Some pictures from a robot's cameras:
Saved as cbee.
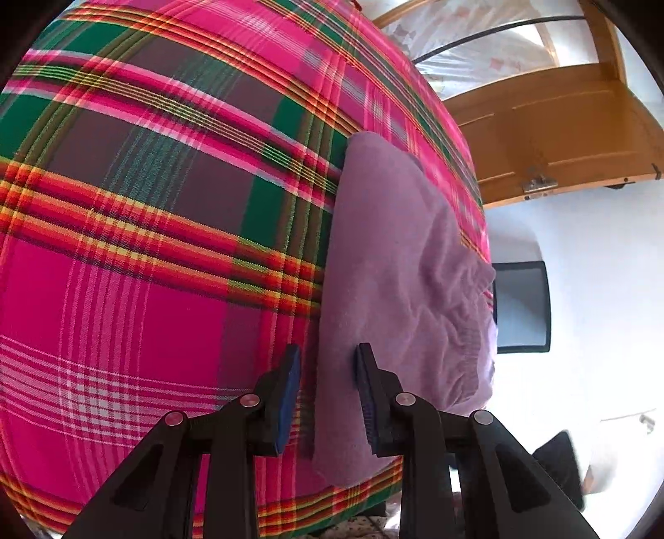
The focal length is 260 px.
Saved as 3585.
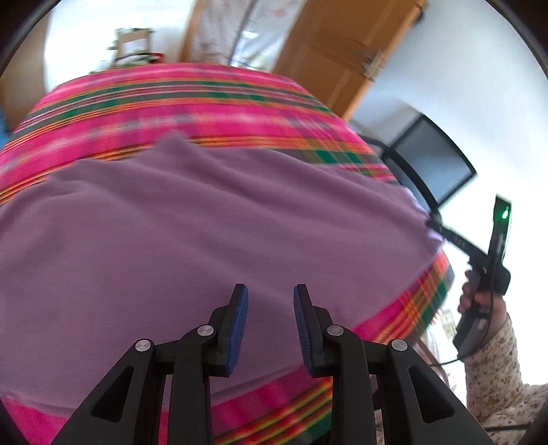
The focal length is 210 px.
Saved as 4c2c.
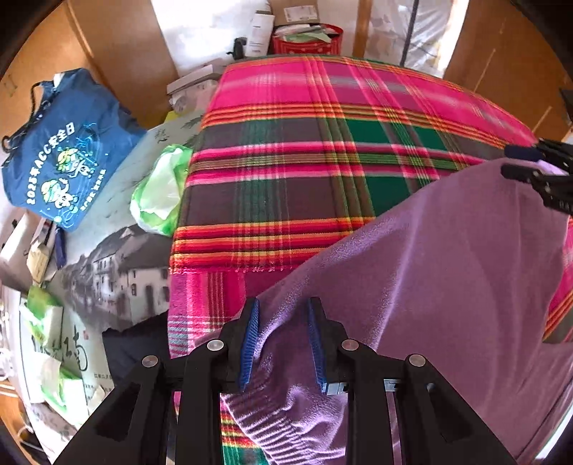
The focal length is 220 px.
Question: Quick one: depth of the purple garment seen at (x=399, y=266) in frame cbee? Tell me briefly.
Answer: Somewhere near 16.1 cm.

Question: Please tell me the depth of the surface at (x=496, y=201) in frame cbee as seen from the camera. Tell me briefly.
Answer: Close to 91.3 cm.

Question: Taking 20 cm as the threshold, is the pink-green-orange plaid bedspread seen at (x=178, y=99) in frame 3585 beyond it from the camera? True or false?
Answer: True

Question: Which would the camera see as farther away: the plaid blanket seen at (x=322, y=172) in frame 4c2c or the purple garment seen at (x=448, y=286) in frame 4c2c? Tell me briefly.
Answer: The plaid blanket, by depth.

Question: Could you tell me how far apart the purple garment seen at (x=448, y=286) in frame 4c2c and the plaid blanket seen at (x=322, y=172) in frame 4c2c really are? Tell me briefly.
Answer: ~12.7 cm

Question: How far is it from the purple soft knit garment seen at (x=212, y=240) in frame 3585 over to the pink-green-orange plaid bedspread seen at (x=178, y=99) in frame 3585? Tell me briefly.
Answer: About 28.2 cm, straight-line.

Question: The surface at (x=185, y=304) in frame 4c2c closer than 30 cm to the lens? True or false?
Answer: True

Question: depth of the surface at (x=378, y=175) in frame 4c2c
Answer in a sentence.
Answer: It's 16.2 cm away.

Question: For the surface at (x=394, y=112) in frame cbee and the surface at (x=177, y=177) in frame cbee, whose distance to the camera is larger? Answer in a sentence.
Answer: The surface at (x=394, y=112) in frame cbee is further away.

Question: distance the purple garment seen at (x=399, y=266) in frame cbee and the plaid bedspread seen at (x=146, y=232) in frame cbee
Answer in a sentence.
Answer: My estimate is 14.2 cm.

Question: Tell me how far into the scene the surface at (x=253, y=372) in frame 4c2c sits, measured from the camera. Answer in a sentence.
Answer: The camera is 10.4 cm from the surface at (x=253, y=372) in frame 4c2c.

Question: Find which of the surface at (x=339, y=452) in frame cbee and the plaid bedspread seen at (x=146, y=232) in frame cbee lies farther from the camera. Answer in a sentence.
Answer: The surface at (x=339, y=452) in frame cbee is deeper.

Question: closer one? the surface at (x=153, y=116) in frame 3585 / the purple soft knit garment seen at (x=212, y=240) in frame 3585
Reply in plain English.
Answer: Going with the purple soft knit garment seen at (x=212, y=240) in frame 3585.

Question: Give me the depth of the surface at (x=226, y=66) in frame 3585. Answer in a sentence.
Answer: It's about 45.7 cm away.

